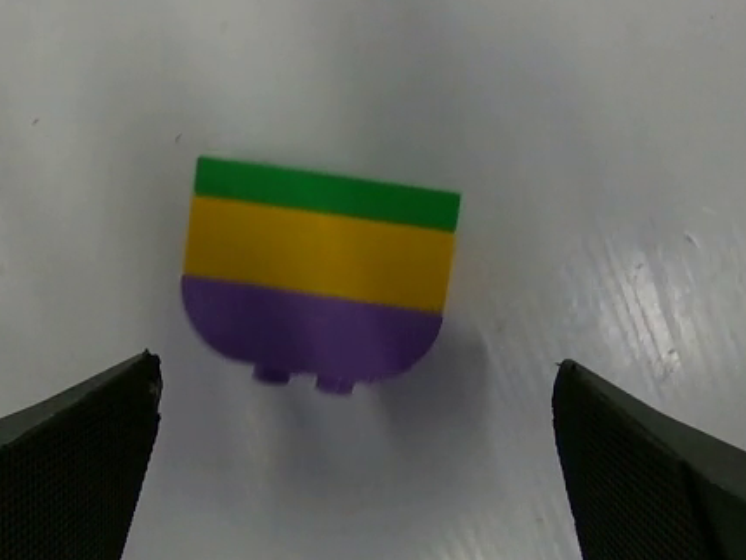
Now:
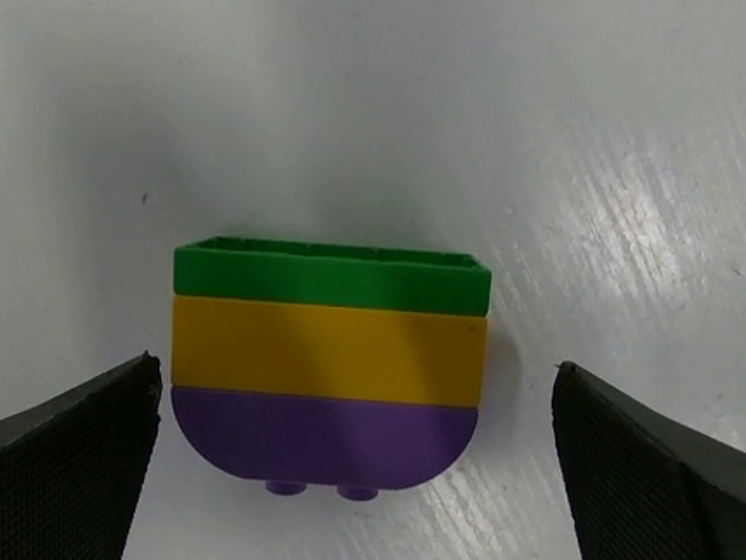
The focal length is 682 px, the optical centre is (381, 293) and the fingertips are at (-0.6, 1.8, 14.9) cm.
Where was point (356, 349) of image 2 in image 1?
[343, 252]
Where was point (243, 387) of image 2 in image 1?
[243, 279]
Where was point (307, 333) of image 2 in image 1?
[302, 236]
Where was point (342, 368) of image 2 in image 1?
[329, 268]
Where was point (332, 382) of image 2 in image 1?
[319, 280]
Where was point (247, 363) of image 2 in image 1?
[248, 258]
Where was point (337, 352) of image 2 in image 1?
[326, 254]
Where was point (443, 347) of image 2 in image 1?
[418, 256]
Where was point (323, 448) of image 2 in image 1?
[308, 339]
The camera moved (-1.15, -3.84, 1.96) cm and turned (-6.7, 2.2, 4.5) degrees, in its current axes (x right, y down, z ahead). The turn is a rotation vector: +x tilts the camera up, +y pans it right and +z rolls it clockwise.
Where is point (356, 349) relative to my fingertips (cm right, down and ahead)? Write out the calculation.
In image 1: (343, 252)
Lens distortion: small
Without the rotation = (343, 252) rotated by (6.7, -2.2, -4.5) degrees = (310, 175)
Disparity in y = 175 - 349 = -174 px
Pixels from centre = 175 - 293 = -118 px
Depth = (focal length * move down - pixels from centre * move ahead) / disparity = (682 * (-3.84) - (-118) * 1.96) / (-174) = (-2618.88 - (-231.28)) / (-174) = -2387.6 / (-174) = 13.7 cm
Right of the camera = (x - centre x) * depth / focal length = (356 - 381) * 13.7 / 682 = -0.5 cm
Down from the camera = (y - centre y) * depth / focal length = (349 - 293) * 13.7 / 682 = 1.1 cm
From the fingertips = (right, down, depth) - fingertips = (-0.5, 1.1, 13.7) - (-0.6, 1.8, 14.9) = (0.1, -0.7, -1.2) cm
Is that point where the fingertips would close? maybe
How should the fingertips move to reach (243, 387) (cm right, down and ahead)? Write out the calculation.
In image 1: (243, 279)
Lens distortion: small
Without the rotation = (243, 279) rotated by (6.7, -2.2, -4.5) degrees = (210, 210)
Disparity in y = 210 - 387 = -177 px
Pixels from centre = 210 - 293 = -83 px
Depth = (focal length * move down - pixels from centre * move ahead) / disparity = (682 * (-3.84) - (-83) * 1.96) / (-177) = (-2618.88 - (-162.68)) / (-177) = -2456.2 / (-177) = 13.9 cm
Right of the camera = (x - centre x) * depth / focal length = (243 - 381) * 13.9 / 682 = -2.8 cm
Down from the camera = (y - centre y) * depth / focal length = (387 - 293) * 13.9 / 682 = 1.9 cm
From the fingertips = (right, down, depth) - fingertips = (-2.8, 1.9, 13.9) - (-0.6, 1.8, 14.9) = (-2.2, 0.1, -1.0) cm
Is that point where the fingertips would close? maybe
